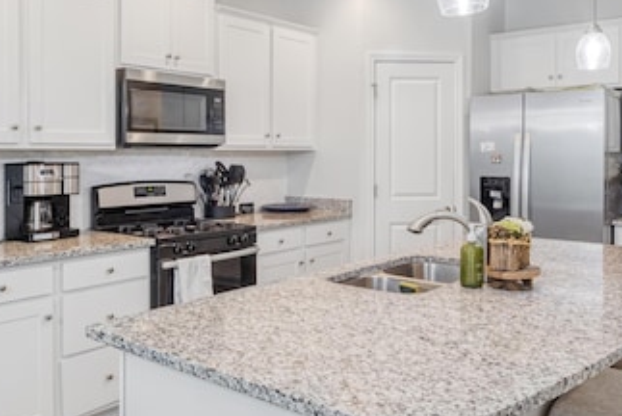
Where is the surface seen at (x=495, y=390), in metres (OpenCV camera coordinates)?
(0.34, 0.33, 1.22)

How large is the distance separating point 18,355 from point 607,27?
13.6 feet

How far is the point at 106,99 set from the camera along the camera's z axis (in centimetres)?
333

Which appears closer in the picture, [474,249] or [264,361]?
[264,361]

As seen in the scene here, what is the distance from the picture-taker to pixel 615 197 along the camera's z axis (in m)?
4.37

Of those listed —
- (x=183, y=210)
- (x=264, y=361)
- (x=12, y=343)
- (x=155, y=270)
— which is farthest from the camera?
(x=183, y=210)

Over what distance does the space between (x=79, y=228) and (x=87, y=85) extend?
82cm

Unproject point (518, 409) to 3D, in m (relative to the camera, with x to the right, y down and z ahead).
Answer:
(0.36, 0.35, 1.16)

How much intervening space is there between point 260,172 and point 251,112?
0.61 metres

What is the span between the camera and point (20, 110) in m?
2.95

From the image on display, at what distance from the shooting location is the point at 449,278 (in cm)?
258

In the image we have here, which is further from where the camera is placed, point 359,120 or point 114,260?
point 359,120

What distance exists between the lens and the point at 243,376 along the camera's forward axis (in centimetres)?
127

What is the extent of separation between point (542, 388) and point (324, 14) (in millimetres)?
4001

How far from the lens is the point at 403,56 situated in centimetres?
462

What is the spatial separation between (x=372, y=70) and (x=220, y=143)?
4.38 feet

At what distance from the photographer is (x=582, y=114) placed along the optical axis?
4.13m

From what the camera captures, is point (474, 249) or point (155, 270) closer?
point (474, 249)

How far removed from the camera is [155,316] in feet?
5.68

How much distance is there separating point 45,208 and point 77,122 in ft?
1.55

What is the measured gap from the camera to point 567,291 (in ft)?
6.78

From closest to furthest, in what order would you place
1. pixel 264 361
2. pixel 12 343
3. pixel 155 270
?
pixel 264 361, pixel 12 343, pixel 155 270

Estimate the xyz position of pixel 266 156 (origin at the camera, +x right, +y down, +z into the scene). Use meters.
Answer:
(-0.34, -0.40, 4.88)
